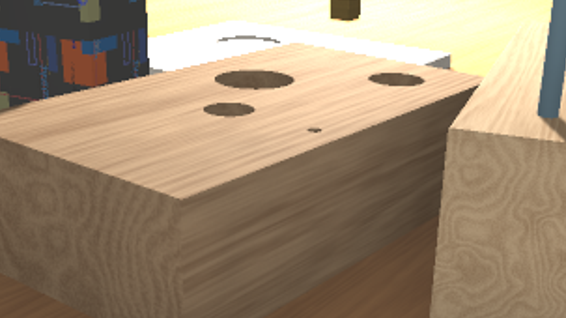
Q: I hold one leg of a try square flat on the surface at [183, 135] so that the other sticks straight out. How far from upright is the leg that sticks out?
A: About 0 deg.
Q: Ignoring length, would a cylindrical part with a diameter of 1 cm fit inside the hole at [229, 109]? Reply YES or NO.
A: YES.
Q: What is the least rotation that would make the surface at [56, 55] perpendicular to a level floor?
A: About 0 deg.
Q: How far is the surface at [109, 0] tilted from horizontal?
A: About 90 deg.
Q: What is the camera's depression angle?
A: About 19 deg.
